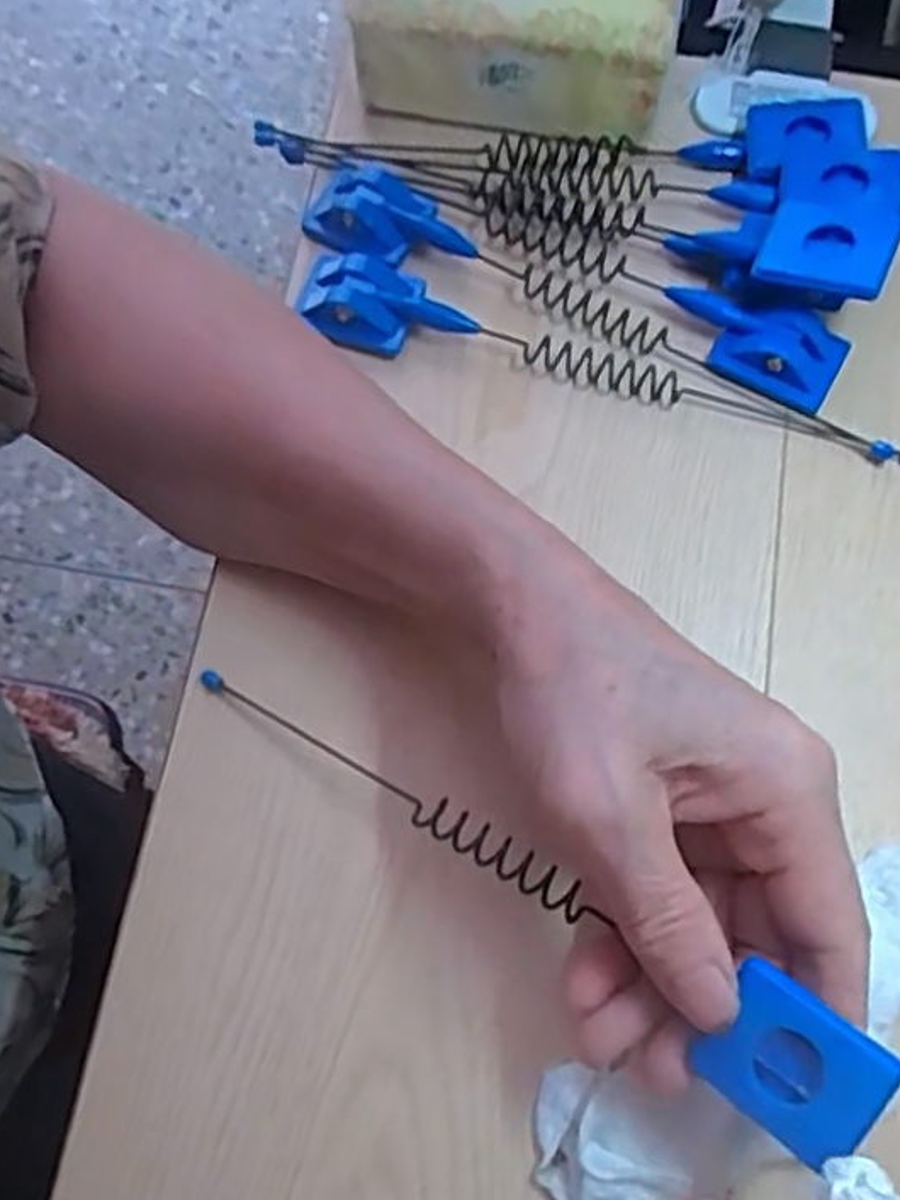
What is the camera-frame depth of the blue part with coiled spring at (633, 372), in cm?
37.3
